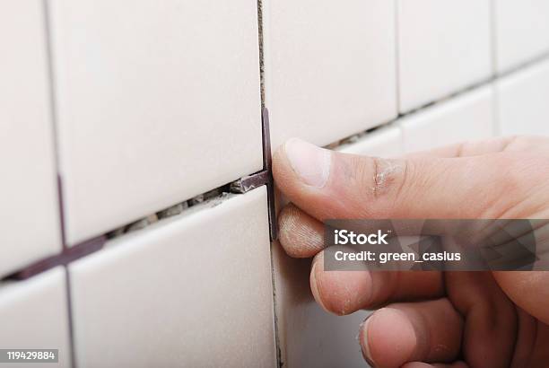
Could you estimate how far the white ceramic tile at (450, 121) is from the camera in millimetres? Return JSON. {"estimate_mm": 582}
